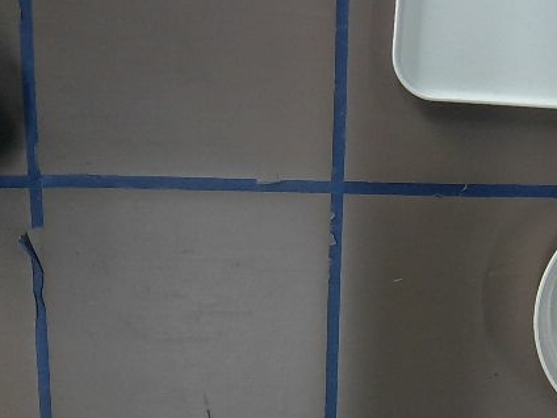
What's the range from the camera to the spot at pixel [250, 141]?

Approx. 19.1 inches

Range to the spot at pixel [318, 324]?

Approx. 19.4 inches

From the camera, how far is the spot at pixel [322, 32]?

Approx. 18.5 inches

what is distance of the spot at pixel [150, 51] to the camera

Approx. 19.1 inches

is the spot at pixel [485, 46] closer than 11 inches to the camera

No

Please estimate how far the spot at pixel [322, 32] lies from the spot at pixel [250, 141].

Approx. 3.9 inches

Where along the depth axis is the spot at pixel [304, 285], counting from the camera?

Approx. 19.3 inches

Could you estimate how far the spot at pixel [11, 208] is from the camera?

Approx. 20.0 inches

